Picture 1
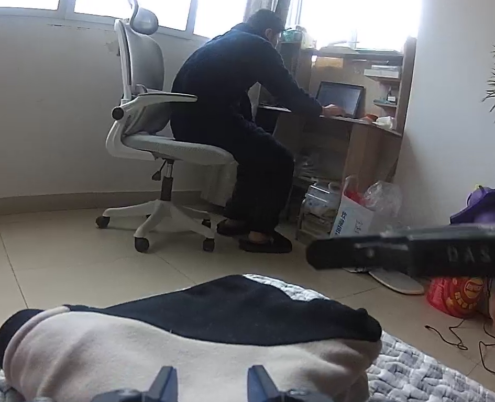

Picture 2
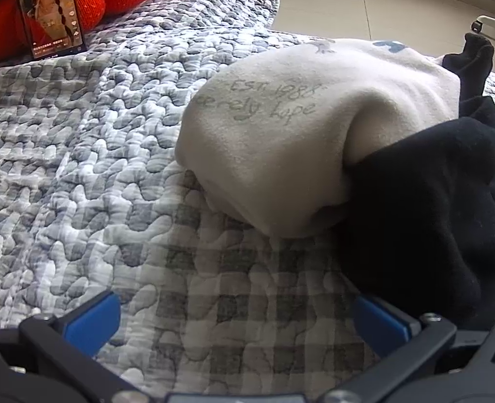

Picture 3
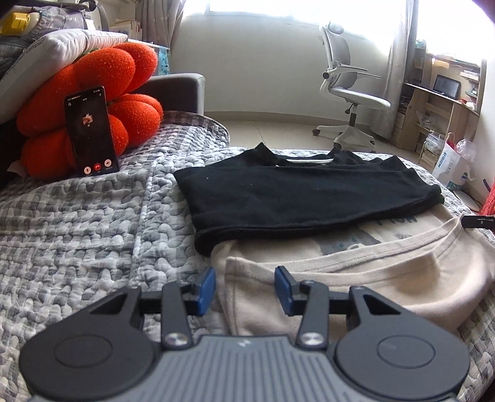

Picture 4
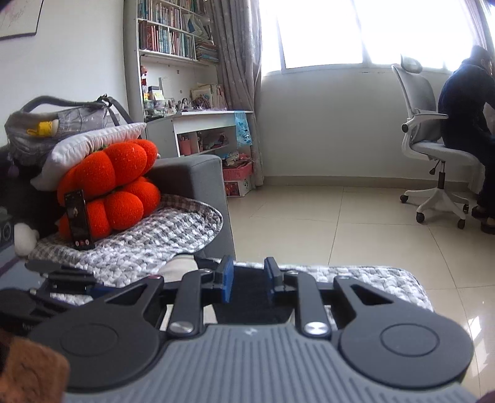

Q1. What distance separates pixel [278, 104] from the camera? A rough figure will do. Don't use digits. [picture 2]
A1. Eighteen centimetres.

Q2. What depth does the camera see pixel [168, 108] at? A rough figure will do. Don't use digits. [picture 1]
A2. One hundred seventy-eight centimetres.

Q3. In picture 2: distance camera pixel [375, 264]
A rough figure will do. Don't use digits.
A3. Sixteen centimetres.

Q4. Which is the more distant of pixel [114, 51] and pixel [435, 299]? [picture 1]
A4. Pixel [114, 51].

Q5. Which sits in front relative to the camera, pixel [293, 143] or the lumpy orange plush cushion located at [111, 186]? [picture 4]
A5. The lumpy orange plush cushion located at [111, 186].

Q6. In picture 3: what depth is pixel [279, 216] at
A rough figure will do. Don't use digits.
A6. Twenty-three centimetres.

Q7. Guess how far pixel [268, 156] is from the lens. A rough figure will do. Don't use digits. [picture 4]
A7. Two hundred seventeen centimetres.

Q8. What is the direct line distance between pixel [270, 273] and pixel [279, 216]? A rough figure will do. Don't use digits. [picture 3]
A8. Eight centimetres.

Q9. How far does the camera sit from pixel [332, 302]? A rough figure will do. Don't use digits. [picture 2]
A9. Twenty centimetres.

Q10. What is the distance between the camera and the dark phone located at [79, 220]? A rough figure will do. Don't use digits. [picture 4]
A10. Forty-nine centimetres.

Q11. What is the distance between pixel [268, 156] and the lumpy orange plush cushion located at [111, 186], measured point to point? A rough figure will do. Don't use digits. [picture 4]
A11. One hundred seventy-four centimetres.

